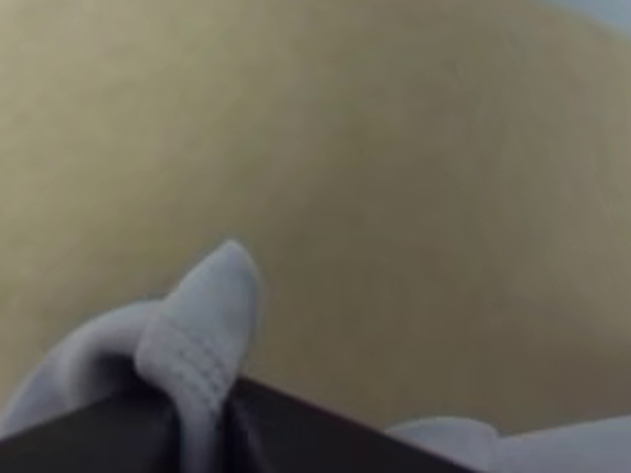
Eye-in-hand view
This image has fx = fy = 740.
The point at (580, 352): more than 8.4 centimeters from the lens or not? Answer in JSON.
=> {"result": true}
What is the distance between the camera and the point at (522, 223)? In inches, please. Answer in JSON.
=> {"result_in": 7.8}
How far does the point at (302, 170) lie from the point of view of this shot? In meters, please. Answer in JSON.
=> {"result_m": 0.174}
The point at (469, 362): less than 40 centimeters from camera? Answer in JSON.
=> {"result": true}
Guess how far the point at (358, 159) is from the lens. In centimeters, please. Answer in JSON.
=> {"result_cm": 18.3}
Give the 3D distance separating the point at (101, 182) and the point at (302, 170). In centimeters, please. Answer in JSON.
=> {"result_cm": 4.8}
